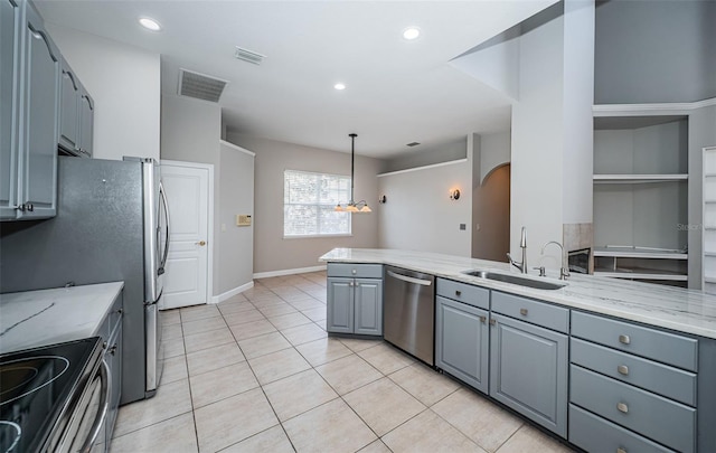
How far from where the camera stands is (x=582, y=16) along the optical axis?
10.9 feet

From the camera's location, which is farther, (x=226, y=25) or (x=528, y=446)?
(x=226, y=25)

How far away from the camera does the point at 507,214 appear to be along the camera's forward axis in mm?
6391

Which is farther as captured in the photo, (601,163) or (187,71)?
(601,163)

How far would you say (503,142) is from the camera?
530 cm

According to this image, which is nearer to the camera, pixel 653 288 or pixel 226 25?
pixel 653 288

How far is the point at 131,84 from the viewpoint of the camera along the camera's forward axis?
8.97 feet

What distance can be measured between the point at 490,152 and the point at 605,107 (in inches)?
82.1

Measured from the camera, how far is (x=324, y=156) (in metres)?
6.81

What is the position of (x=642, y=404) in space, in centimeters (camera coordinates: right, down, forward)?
(143, 89, 138)

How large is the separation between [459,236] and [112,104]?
5.62 metres

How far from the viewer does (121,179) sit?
1.93m

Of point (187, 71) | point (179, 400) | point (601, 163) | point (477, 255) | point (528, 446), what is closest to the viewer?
point (528, 446)

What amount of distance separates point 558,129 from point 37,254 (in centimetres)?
462

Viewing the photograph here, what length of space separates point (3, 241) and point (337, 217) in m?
5.78

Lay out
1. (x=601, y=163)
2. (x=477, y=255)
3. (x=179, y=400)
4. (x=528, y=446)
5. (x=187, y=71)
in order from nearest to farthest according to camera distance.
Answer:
1. (x=528, y=446)
2. (x=179, y=400)
3. (x=187, y=71)
4. (x=601, y=163)
5. (x=477, y=255)

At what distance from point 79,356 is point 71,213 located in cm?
125

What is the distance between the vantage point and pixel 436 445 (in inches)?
66.1

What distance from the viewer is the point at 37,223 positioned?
68.6 inches

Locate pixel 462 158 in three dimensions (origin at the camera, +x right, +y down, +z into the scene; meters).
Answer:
(2.35, -1.53, 6.20)

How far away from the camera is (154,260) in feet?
6.73

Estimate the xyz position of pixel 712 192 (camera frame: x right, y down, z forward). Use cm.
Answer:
(380, -36, 296)

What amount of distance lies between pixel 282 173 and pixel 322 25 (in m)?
4.06
